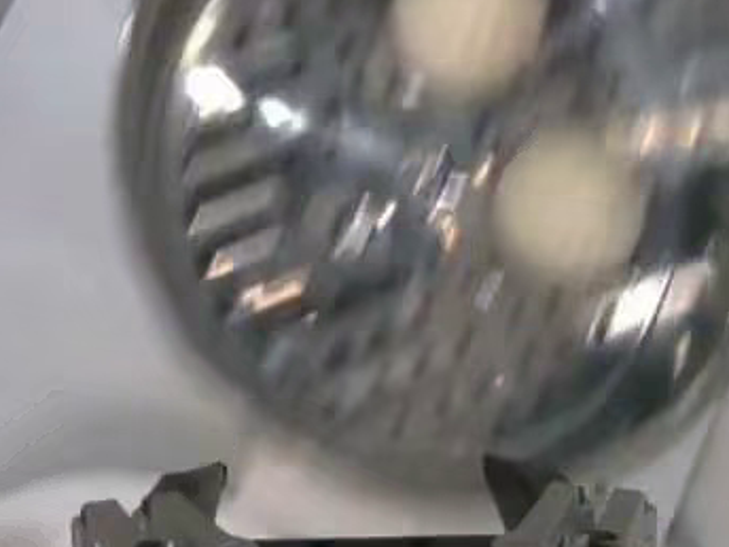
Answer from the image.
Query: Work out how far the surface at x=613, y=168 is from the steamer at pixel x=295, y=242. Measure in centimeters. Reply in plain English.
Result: My estimate is 16.1 cm.
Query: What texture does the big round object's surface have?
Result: shiny, with blurry reflections
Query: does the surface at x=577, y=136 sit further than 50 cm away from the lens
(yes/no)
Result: No.
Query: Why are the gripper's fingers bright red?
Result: The gripper's fingers aren't red; they are dark grey or black.
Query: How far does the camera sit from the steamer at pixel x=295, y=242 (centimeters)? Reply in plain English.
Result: Its depth is about 34.0 cm.
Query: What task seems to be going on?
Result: possibly handling buns in a steamer
